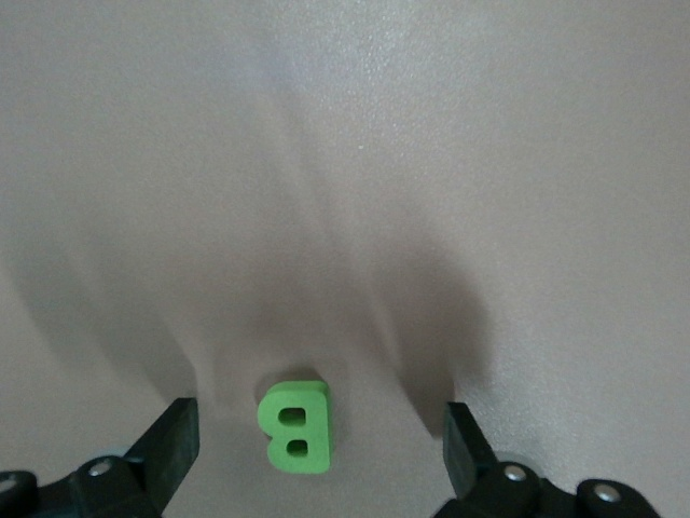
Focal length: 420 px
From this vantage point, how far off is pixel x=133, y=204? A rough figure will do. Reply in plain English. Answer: Pixel x=133, y=204 is at a depth of 0.14 m.
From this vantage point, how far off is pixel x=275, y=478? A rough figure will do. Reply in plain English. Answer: Pixel x=275, y=478 is at a depth of 0.16 m.
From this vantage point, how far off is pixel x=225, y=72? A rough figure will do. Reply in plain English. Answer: Pixel x=225, y=72 is at a depth of 0.13 m.
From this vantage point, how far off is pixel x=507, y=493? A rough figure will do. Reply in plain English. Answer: Pixel x=507, y=493 is at a depth of 0.10 m.
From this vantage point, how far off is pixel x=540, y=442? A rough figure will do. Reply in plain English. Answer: Pixel x=540, y=442 is at a depth of 0.15 m.
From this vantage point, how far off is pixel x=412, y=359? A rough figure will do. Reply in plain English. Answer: Pixel x=412, y=359 is at a depth of 0.15 m.
